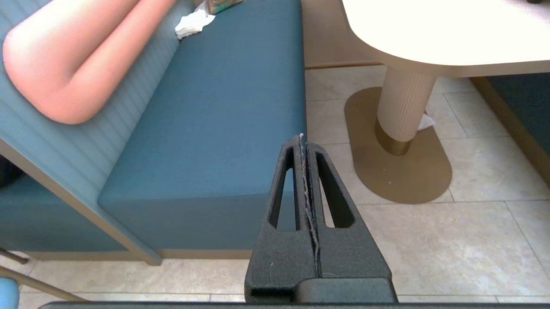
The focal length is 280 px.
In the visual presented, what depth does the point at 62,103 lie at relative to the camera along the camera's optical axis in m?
0.566

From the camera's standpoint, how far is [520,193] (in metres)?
1.056

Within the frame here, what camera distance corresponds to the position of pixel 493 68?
39.1cm

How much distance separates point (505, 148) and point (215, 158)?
1.243 metres

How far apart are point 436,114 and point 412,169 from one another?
394mm

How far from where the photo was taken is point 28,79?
50.0cm

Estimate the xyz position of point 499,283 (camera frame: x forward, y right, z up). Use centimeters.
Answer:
(87.1, 70.9, -39.4)

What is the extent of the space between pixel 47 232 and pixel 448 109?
1696mm

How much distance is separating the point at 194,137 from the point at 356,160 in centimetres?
73.8

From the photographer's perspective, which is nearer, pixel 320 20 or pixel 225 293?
pixel 225 293

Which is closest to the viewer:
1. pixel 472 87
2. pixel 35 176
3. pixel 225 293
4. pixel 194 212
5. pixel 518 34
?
pixel 518 34

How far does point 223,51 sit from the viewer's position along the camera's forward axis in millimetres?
1078

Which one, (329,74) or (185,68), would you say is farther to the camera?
(329,74)

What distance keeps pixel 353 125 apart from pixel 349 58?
0.558 m

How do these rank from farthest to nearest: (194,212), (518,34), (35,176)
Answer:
(194,212) → (35,176) → (518,34)

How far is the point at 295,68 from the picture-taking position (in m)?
0.945

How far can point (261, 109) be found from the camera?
2.723 ft

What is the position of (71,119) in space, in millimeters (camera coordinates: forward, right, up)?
(597, -434, 84)

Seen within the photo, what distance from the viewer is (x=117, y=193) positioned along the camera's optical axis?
2.251 feet

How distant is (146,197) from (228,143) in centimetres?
24.3

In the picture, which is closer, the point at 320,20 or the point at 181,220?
the point at 181,220

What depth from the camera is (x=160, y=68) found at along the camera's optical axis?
1.030 metres

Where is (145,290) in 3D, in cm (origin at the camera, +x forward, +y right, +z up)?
(96.8, -45.0, -46.1)
